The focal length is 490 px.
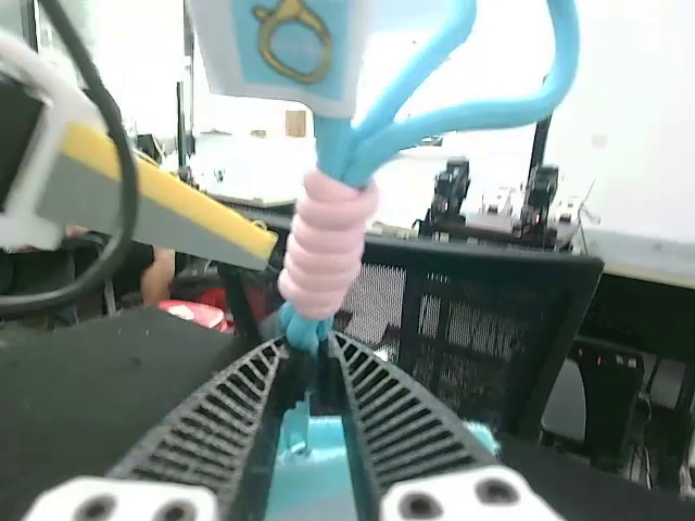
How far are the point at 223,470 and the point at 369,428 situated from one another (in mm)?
28

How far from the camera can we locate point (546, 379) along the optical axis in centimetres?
53.7

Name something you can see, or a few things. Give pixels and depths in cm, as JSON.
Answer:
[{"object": "blue tag", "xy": [288, 43], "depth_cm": 9.0}, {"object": "pink coil", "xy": [327, 250], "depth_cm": 10.9}]

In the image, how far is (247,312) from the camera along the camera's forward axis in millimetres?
667

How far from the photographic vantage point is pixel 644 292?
4.559ft

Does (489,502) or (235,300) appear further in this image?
(235,300)

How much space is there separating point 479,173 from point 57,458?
6.306ft

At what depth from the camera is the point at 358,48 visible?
0.092 metres

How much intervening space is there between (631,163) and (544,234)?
629 mm

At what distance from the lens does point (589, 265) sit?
473 millimetres

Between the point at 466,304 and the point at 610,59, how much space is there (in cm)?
139.5

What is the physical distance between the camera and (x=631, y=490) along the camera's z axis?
422 mm

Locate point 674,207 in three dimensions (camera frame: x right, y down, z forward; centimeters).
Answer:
(97.8, -16.2, 150.3)

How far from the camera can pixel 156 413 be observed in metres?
0.499

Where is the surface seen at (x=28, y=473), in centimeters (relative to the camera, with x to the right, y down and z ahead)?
(-27.4, 17.9, 40.8)

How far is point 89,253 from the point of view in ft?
5.302

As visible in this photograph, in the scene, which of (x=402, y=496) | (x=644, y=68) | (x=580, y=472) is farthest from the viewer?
(x=644, y=68)

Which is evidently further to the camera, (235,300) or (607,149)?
(607,149)
